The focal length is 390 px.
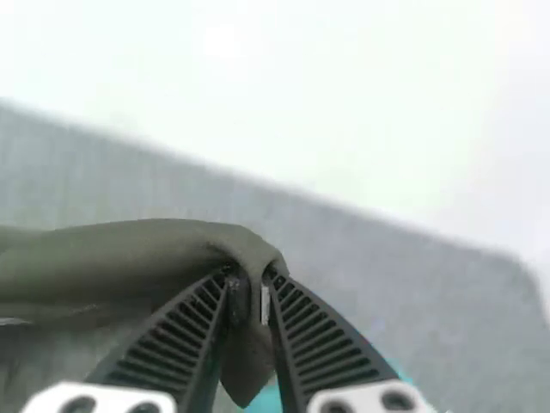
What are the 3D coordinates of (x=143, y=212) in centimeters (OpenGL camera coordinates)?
(-16.9, -0.6, -46.9)

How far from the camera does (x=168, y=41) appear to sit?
44.0 cm

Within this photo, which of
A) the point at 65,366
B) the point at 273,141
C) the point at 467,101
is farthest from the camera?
the point at 273,141

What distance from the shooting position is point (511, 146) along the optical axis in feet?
1.639

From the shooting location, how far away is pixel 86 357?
0.340 metres

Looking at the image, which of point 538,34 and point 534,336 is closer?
point 538,34

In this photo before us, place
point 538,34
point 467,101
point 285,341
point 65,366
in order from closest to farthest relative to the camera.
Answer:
1. point 285,341
2. point 65,366
3. point 538,34
4. point 467,101

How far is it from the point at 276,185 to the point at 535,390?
42.4 centimetres

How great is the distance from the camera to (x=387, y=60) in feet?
1.434

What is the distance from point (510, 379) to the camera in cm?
47.5

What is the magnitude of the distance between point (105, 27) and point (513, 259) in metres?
0.679

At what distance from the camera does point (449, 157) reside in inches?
20.48

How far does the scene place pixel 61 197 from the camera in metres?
0.447

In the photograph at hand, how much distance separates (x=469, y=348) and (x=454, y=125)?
0.280m

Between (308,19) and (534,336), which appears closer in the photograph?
(308,19)

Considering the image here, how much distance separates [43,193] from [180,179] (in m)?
0.158

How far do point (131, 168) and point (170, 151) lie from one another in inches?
2.38

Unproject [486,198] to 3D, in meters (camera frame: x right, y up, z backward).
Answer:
(0.295, 0.012, -0.563)

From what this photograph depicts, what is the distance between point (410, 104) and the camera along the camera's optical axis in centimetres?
47.3

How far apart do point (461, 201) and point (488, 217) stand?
0.056m

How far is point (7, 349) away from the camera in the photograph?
1.079 feet

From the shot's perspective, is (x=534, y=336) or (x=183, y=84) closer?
(x=183, y=84)

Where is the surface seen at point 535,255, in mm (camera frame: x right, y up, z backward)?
(411, -78, -632)
